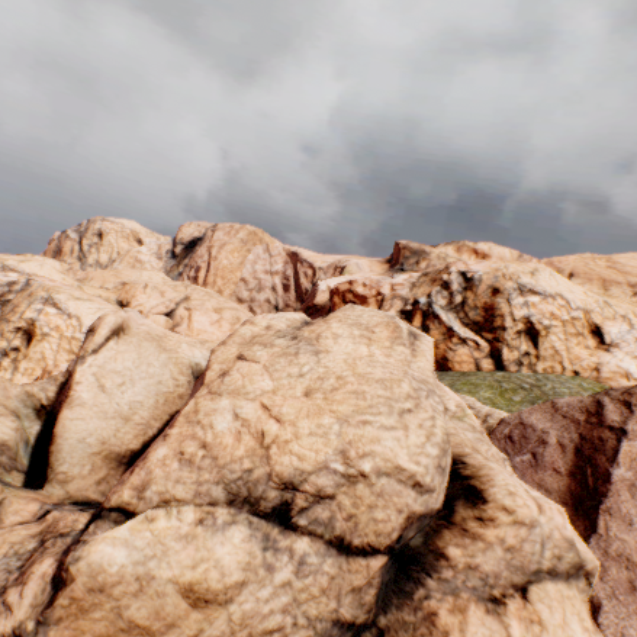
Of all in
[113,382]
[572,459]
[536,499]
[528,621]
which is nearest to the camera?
[528,621]

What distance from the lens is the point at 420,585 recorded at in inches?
134

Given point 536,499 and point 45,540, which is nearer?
point 536,499

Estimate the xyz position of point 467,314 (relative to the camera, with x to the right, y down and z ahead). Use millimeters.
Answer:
(18634, -257, 58932)

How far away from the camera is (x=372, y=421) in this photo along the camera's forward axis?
12.3 ft

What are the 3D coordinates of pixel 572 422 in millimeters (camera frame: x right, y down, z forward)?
(3283, 1382, 6053)

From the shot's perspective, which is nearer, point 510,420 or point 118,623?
point 118,623

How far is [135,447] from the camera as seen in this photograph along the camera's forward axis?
6038mm

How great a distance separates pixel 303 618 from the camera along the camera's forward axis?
10.8ft

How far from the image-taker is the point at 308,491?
350 cm

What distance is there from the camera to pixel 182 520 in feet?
11.3

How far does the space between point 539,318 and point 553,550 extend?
190 ft

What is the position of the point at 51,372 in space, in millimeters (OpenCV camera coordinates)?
(-18438, 3822, 31243)

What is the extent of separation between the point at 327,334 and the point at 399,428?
1.31 metres

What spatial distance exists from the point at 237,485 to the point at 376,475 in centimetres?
110

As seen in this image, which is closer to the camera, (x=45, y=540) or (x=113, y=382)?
(x=45, y=540)

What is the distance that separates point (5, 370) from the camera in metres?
41.9

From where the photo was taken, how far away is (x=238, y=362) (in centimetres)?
453

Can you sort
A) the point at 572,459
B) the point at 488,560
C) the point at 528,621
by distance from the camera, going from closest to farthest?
the point at 528,621 < the point at 488,560 < the point at 572,459

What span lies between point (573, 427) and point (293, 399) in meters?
4.09

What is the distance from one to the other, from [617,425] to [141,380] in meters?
6.22

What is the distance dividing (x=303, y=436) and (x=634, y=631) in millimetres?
3995

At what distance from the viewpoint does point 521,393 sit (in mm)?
48220
